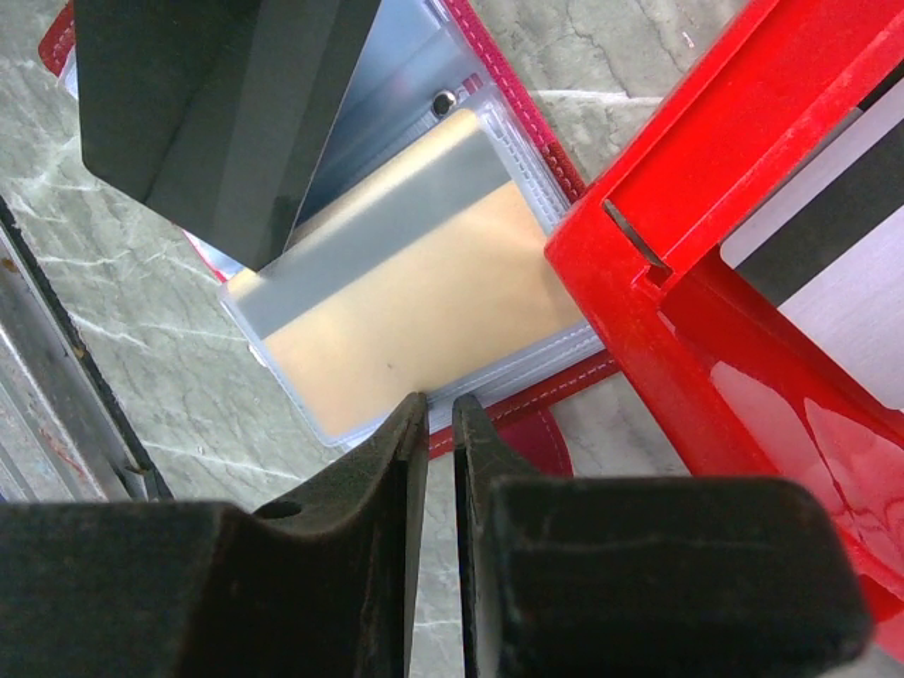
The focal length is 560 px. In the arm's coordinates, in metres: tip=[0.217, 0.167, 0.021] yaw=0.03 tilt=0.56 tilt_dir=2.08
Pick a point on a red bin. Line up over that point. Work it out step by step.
Red bin: at (664, 240)
Going straight down, the gripper lands at: (451, 397)
Gap right in the picture ≈ 0.047 m
Gap up in the picture ≈ 0.052 m
Picture right, in the arm's axes = (cos(yaw), sin(yaw)) = (cos(0.03), sin(0.03)) = (1.000, 0.030)
Picture up, in the arm's axes = (-sin(yaw), cos(yaw)) = (-0.030, 1.000)
Move = gap right × picture right + gap up × picture up = 0.047 × (1.000, 0.030) + 0.052 × (-0.030, 1.000) = (0.045, 0.053) m
Target = tip + move = (0.217, 0.167) + (0.045, 0.053) = (0.262, 0.220) m
Distance to move = √(0.045² + 0.053²) = 0.070 m
Lined up before moving (within 0.02 m)? 0.070 ≥ 0.02, so no
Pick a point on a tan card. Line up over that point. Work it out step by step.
Tan card: at (424, 297)
Going straight down, the gripper lands at: (451, 397)
Gap right in the picture ≈ -0.005 m
Gap up in the picture ≈ 0.029 m
Picture right, in the arm's axes = (cos(yaw), sin(yaw)) = (cos(0.03), sin(0.03)) = (1.000, 0.030)
Picture up, in the arm's axes = (-sin(yaw), cos(yaw)) = (-0.030, 1.000)
Move = gap right × picture right + gap up × picture up = -0.005 × (1.000, 0.030) + 0.029 × (-0.030, 1.000) = (-0.006, 0.029) m
Target = tip + move = (0.217, 0.167) + (-0.006, 0.029) = (0.211, 0.196) m
Distance to move = √((-0.006)² + 0.029²) = 0.030 m
Lined up before moving (within 0.02 m)? 0.030 ≥ 0.02, so no
